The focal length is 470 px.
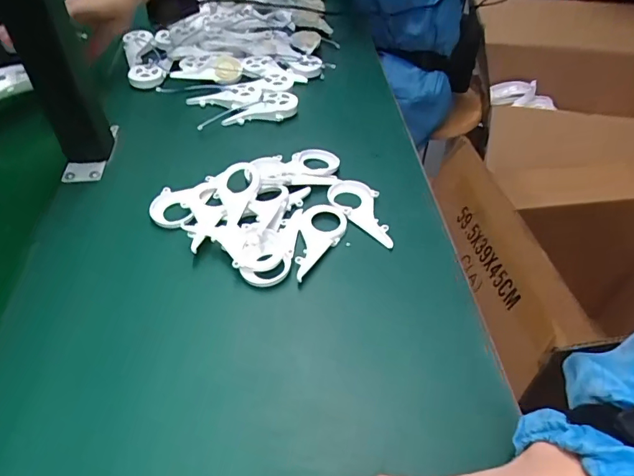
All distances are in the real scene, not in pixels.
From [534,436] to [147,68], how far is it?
611 mm

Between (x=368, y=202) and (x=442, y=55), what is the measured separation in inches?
28.73

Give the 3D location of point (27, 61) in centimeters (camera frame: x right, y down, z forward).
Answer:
(-26.6, -16.2, 42.9)

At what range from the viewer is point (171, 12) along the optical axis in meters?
0.61

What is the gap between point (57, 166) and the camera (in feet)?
1.65

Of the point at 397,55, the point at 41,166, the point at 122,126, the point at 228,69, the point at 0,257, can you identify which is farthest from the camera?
the point at 397,55

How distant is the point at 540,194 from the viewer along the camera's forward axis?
1145 millimetres

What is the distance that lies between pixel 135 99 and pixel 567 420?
561 mm

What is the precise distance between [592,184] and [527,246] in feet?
2.44

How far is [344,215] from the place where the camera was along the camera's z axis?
0.45 m

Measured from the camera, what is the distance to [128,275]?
430 millimetres

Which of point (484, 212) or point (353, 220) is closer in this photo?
point (353, 220)

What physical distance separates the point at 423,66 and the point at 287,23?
41.8 centimetres

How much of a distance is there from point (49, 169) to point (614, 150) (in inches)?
48.25

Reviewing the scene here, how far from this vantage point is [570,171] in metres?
1.12

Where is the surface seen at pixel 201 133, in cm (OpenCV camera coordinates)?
(-13.7, -12.4, 55.2)

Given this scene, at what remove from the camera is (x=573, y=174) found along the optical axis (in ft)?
3.71

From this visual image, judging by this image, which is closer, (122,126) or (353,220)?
(353,220)

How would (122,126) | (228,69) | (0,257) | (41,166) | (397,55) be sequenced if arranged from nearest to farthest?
1. (0,257)
2. (41,166)
3. (122,126)
4. (228,69)
5. (397,55)

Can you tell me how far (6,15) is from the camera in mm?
396

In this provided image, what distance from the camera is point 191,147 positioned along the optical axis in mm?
551

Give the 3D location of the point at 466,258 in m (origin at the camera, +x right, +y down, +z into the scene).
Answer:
(0.230, 0.031, 0.716)

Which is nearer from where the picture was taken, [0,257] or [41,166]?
[0,257]
